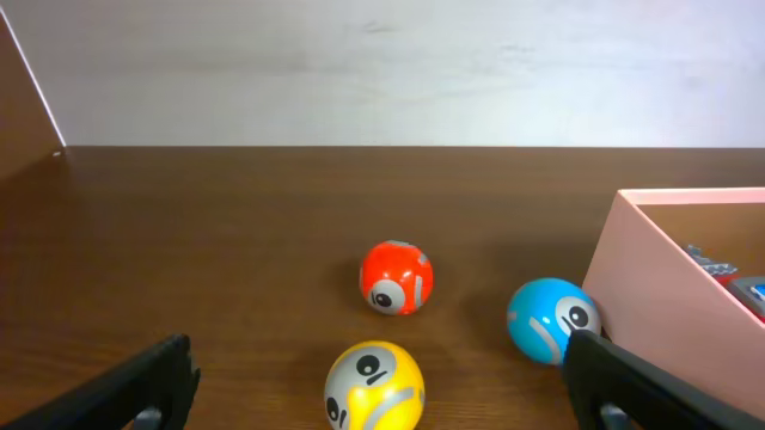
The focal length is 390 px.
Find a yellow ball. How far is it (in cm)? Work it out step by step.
Pixel: (375, 384)
Endpoints: (325, 385), (423, 385)
Apparent size = 423 - 325 = 98 px
Actual size ≈ 5.4 cm
Depth = focal length · actual size / apparent size = 390 · 5.4 / 98 = 21.5 cm
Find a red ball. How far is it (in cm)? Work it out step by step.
Pixel: (397, 269)
Endpoints: (396, 241), (396, 314)
Apparent size = 314 - 241 = 73 px
Actual size ≈ 5.6 cm
Depth = focal length · actual size / apparent size = 390 · 5.6 / 73 = 29.9 cm
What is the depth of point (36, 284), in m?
0.355
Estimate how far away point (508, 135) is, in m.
0.603
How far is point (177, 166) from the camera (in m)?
0.566
